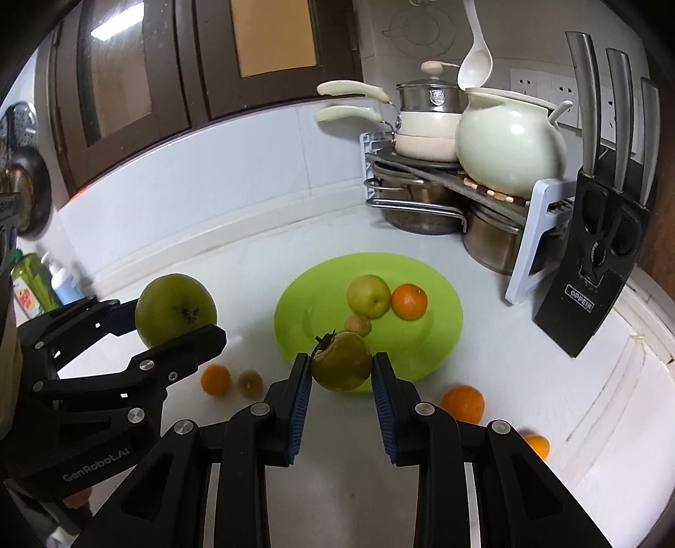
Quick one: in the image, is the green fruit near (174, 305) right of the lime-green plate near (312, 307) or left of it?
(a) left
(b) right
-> (a) left
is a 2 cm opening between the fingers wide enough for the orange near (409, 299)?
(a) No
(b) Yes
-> (a) No
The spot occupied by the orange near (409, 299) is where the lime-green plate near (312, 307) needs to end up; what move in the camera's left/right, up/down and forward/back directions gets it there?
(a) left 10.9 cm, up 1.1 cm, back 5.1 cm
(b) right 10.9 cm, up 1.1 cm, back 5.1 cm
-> (b) right 10.9 cm, up 1.1 cm, back 5.1 cm
